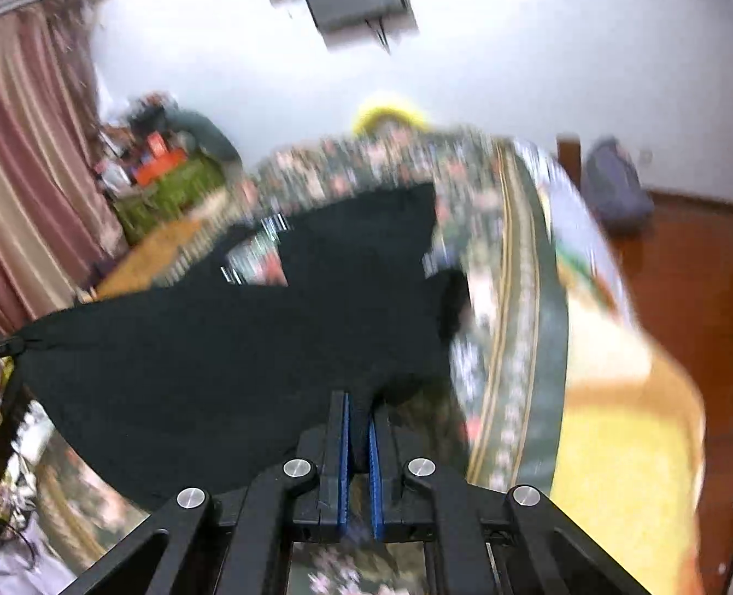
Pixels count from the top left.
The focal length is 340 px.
- Which is further off, the dark bag at (613,182) or the yellow blanket at (629,450)?
= dark bag
- Quick check: how far is the dark bag at (613,182) from the surface at (159,157)? Report lengths in centimetres. Number only.
= 204.8
- How far is the surface at (462,224) to the yellow blanket at (629,450)? Report lengths in centimetres. Number only.
= 29.8
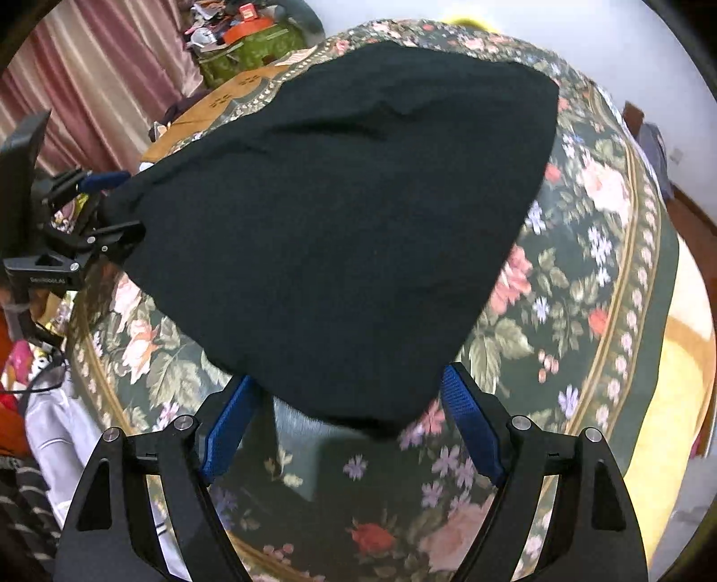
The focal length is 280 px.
- Which is further off, the surface at (454,486) or the surface at (180,287)?
= surface at (180,287)
- Quick check: how far is the surface at (180,287) from the surface at (411,183)? Report lengths in centimetres. Number only.
= 15.3
- How far is the surface at (269,295) to the surface at (454,486)? Report lengths in centimetres. Number only.
= 13.6
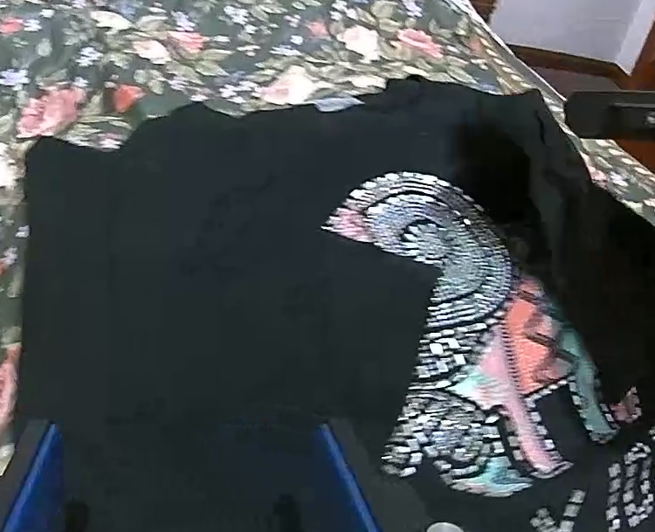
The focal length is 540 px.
- Which is further off, the surface at (148,207) or the surface at (514,467)?
= surface at (148,207)
- Quick check: how far is the black T-shirt at (233,292) from the surface at (536,60)? Report lengths in centimetres. Number only.
= 209.4
- How far is the surface at (67,411) to the surface at (306,101)? Report lengths in centimetres. Number only.
= 28.0
